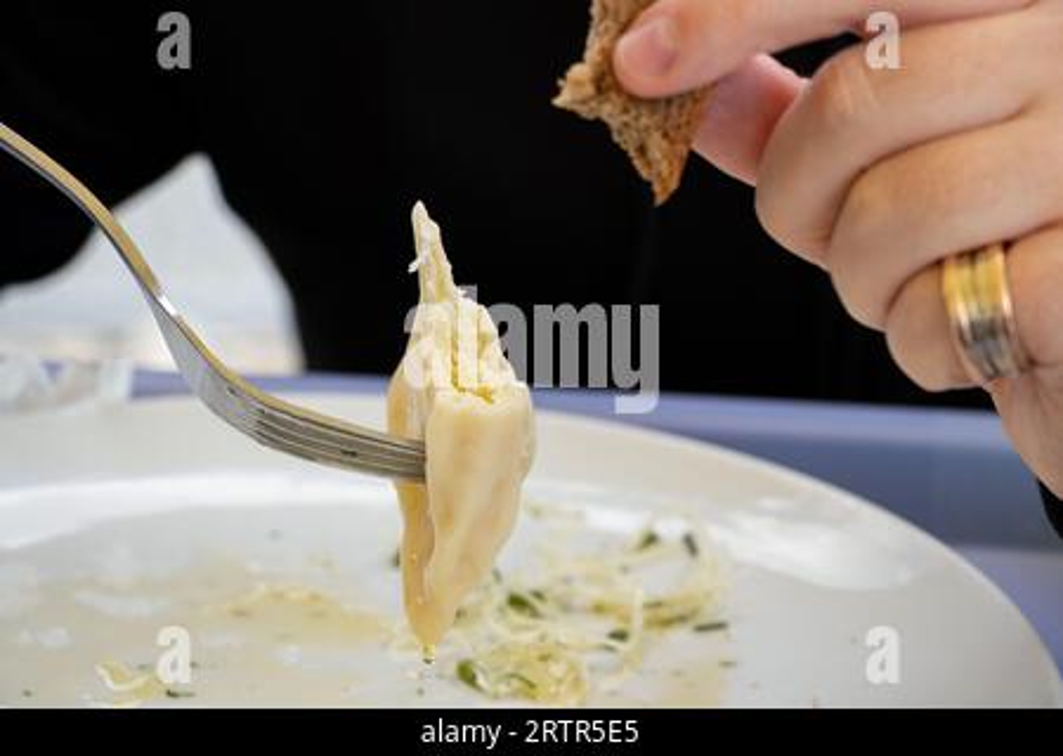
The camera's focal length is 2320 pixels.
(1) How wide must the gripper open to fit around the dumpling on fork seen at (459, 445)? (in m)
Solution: 0.023 meters.
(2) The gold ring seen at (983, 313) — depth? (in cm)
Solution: 38.8 centimeters.
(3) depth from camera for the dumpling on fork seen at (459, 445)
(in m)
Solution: 0.389 meters.
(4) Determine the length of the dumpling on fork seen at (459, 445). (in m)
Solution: 0.076 meters.
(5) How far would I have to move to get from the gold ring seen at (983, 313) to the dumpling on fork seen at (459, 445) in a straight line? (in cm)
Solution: 9.0 centimeters.
